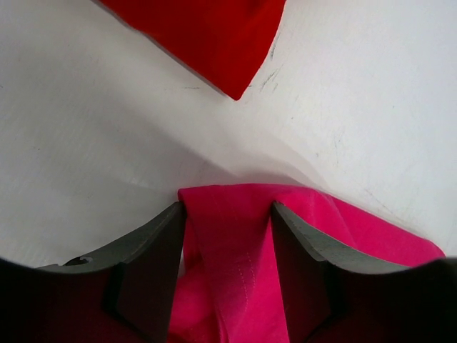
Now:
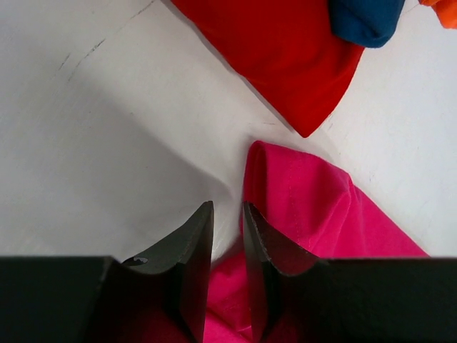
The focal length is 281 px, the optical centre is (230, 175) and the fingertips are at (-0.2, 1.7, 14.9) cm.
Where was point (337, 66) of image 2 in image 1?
[250, 5]
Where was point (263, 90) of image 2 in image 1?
[169, 46]
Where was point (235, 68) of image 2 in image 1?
[132, 23]
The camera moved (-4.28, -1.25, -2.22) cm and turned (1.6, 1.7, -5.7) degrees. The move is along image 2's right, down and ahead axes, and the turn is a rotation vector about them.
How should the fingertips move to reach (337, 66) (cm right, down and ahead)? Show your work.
In image 1: (250, 5)
Lens distortion: small
With the camera's turn undone = (250, 5) rotated by (-1.6, -1.7, 5.7) degrees = (257, 18)
Disparity in x = 257 − 337 = -80 px
Pixels from centre = 257 − 230 = 27 px
Depth = (focal length × move right − pixels from centre × move ahead) ÷ disparity = (281 × (-4.28) − 27 × (-2.22)) ÷ (-80) = (-1202.68 − (-59.94)) ÷ (-80) = -1142.74 ÷ (-80) = 14.3 cm
Right of the camera = (x − centre x) × depth ÷ focal length = (337 − 230) × 14.3 ÷ 281 = 5.4 cm
Down from the camera = (y − centre y) × depth ÷ focal length = (66 − 175) × 14.3 ÷ 281 = -5.5 cm
From the fingertips = (right, down, depth) − fingertips = (5.4, -5.5, 14.3) − (-0.2, 1.7, 14.9) = (5.6, -7.2, -0.6) cm
Between the fingers? no
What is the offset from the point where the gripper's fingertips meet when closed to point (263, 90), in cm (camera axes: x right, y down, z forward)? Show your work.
In image 1: (169, 46)
Lens distortion: small
With the camera's turn undone = (169, 46) rotated by (-1.6, -1.7, 5.7) degrees = (174, 49)
Disparity in x = 174 − 263 = -89 px
Pixels from centre = 174 − 230 = -56 px
Depth = (focal length × move right − pixels from centre × move ahead) ÷ disparity = (281 × (-4.28) − (-56) × (-2.22)) ÷ (-89) = (-1202.68 − 124.32) ÷ (-89) = -1327 ÷ (-89) = 14.9 cm
Right of the camera = (x − centre x) × depth ÷ focal length = (263 − 230) × 14.9 ÷ 281 = 1.7 cm
Down from the camera = (y − centre y) × depth ÷ focal length = (90 − 175) × 14.9 ÷ 281 = -4.5 cm
From the fingertips = (right, down, depth) − fingertips = (1.7, -4.5, 14.9) − (-0.2, 1.7, 14.9) = (1.9, -6.2, 0.0) cm
Between the fingers? no
